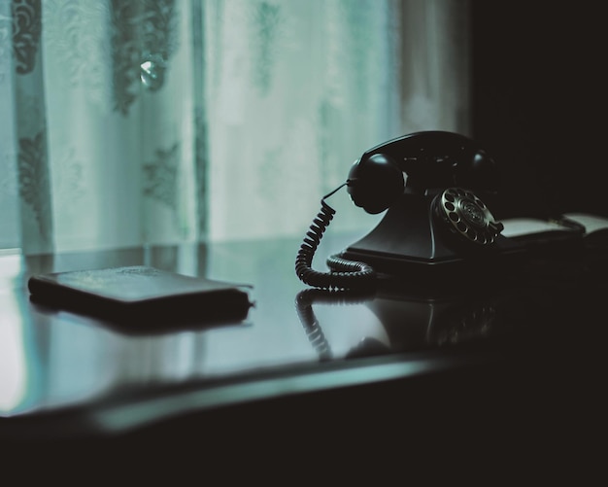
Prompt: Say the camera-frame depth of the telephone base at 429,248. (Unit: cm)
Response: about 134.7cm

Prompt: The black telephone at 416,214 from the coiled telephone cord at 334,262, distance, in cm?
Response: about 12.5cm

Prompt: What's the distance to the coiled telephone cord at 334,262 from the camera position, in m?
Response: about 1.390m

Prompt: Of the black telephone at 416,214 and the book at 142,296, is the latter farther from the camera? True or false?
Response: false

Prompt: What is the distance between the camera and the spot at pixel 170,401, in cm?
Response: about 91.7cm

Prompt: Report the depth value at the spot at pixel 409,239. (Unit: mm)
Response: about 1374mm

